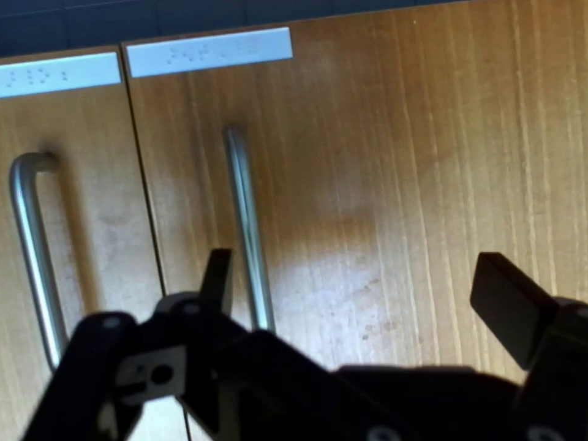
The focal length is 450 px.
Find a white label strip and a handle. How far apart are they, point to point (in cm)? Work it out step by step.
White label strip: pixel (205, 52), depth ≈ 21.1 cm
Handle: pixel (33, 163), depth ≈ 19.5 cm
Difference in the image plane ≈ 9.0 cm
Depth difference = 21.1 - 19.5 = 1.6 cm
Straight-line distance = √(difference in the image plane² + depth difference²) = √(9.0² + 1.6²) = 9.1 cm
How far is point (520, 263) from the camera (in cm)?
23.1
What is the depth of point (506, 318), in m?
0.140
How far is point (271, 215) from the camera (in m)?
0.218
